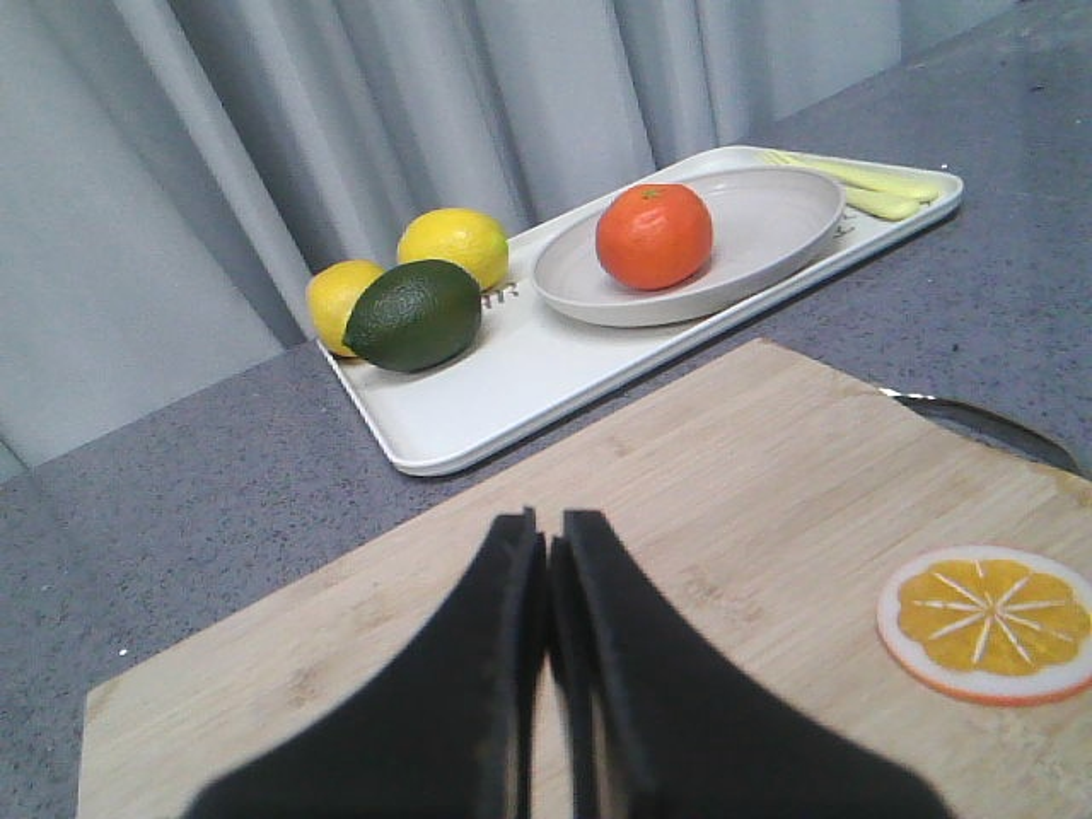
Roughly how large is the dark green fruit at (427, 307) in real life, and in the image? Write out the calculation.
Actual size: about 7.8 cm
Edges: (372, 363), (463, 271)
Apparent size = sqrt((463 - 372)^2 + (363 - 271)^2) = 129 px
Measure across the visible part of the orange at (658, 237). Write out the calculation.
Actual size: about 6.9 cm
Edges: (596, 237), (712, 237)
Apparent size = 712 - 596 = 116 px
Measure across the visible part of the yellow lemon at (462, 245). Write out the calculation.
Actual size: about 7.4 cm
Edges: (406, 227), (507, 259)
Apparent size = sqrt((507 - 406)^2 + (259 - 227)^2) = 106 px
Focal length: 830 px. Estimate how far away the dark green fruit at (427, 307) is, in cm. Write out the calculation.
Distance = focal length * actual size / apparent size = 830 * 7.8 / 129 = 50.2 cm
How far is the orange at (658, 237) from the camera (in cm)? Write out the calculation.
Distance = focal length * actual size / apparent size = 830 * 6.9 / 116 = 49.4 cm
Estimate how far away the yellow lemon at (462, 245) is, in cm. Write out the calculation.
Distance = focal length * actual size / apparent size = 830 * 7.4 / 106 = 57.9 cm
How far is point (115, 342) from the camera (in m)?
0.583
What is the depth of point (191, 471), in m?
0.505
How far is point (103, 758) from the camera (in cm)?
29.3
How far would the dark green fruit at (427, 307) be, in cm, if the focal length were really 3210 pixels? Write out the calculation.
Distance = focal length * actual size / apparent size = 3210 * 7.8 / 129 = 194.1 cm
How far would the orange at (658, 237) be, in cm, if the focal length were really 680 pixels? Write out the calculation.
Distance = focal length * actual size / apparent size = 680 * 6.9 / 116 = 40.4 cm
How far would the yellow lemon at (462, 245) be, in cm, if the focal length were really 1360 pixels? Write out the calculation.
Distance = focal length * actual size / apparent size = 1360 * 7.4 / 106 = 94.9 cm
